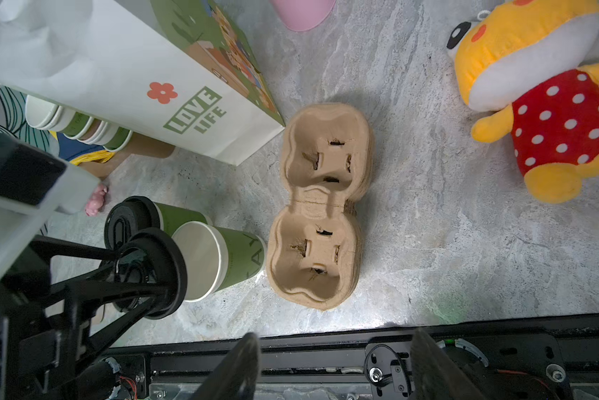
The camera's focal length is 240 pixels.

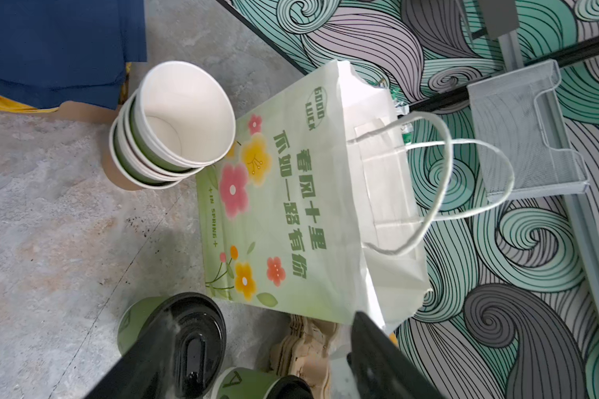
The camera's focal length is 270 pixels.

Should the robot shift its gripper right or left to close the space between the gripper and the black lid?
Left.

